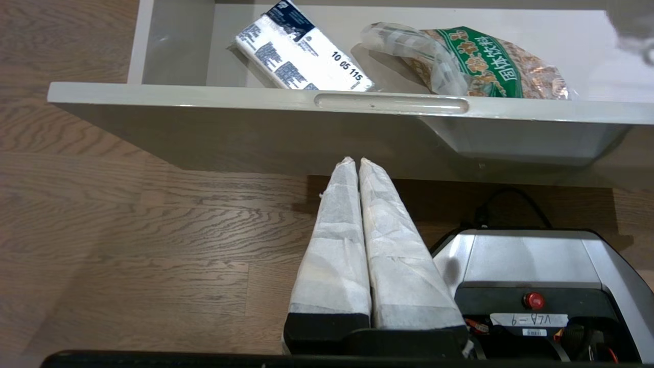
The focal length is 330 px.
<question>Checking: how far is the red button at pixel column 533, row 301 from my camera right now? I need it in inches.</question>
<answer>22.0</answer>
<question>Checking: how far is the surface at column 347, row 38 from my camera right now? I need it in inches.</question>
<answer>19.7</answer>
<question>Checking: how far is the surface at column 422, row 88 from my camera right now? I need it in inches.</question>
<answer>18.8</answer>
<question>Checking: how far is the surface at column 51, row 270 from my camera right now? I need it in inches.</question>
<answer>33.7</answer>
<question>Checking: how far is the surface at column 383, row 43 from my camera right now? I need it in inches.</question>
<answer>16.8</answer>
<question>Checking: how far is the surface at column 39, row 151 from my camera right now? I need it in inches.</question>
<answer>35.4</answer>
